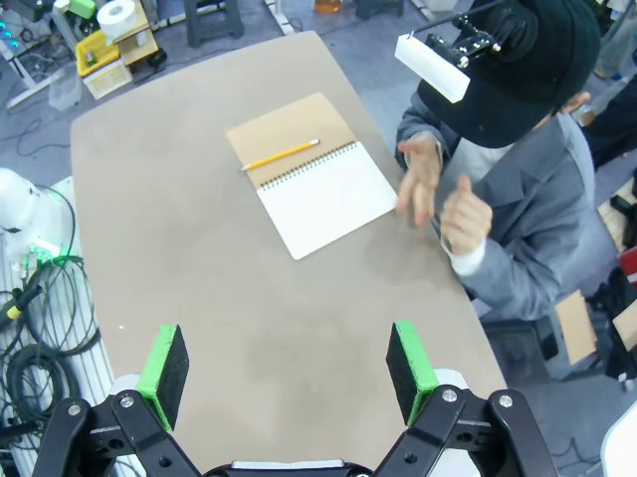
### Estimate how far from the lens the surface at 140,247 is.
~22.3 in.

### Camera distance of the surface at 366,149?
~25.2 in.

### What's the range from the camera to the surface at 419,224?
~22.1 in.

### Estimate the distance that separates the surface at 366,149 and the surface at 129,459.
~30.3 in.

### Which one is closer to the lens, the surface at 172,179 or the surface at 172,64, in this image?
The surface at 172,179.

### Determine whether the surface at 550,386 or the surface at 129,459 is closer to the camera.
The surface at 129,459.

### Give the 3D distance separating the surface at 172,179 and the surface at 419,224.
~17.0 in.

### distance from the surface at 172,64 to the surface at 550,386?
~101.7 in.

